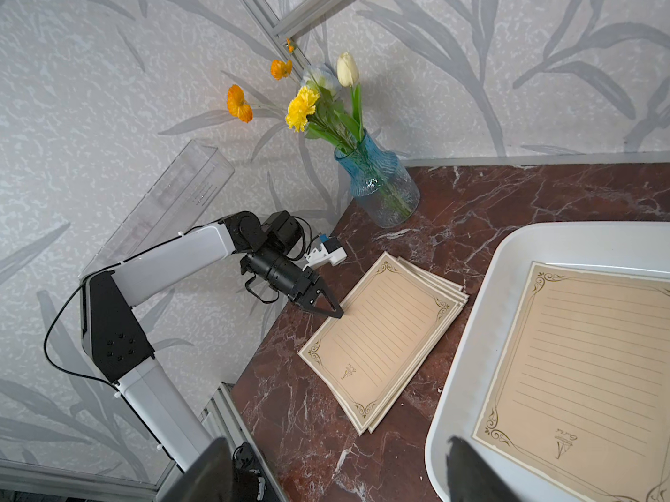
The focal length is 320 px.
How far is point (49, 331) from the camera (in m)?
0.623
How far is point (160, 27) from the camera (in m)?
0.611
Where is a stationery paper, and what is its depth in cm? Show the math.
Pixel: (592, 406)
Edge pixels: (573, 493), (613, 274)
Apparent size = √((613 - 573)² + (493 - 274)²) = 223 px
Real size ≈ 25.0 cm
Depth = focal length × real size / apparent size = 320 × 25.0 / 223 = 35.9 cm
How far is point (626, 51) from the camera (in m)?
0.404
